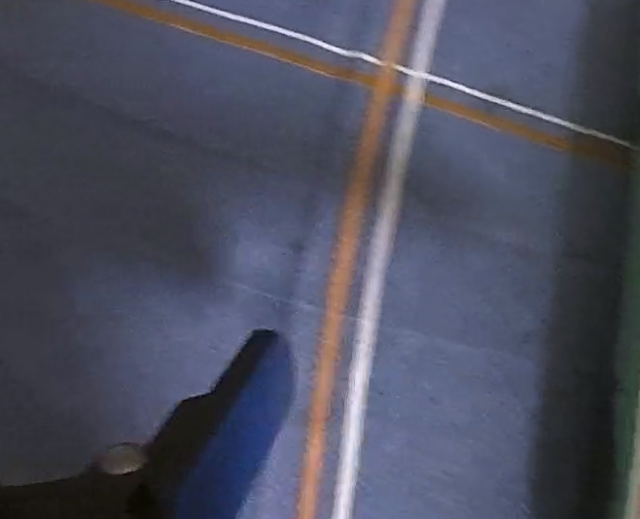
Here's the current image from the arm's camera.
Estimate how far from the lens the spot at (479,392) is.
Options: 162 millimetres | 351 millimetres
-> 162 millimetres
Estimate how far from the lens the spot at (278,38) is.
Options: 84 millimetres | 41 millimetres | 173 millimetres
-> 173 millimetres
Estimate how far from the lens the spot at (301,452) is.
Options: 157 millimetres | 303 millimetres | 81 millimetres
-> 157 millimetres
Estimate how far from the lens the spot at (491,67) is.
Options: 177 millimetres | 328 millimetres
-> 177 millimetres
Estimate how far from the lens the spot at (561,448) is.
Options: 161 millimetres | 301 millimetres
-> 161 millimetres
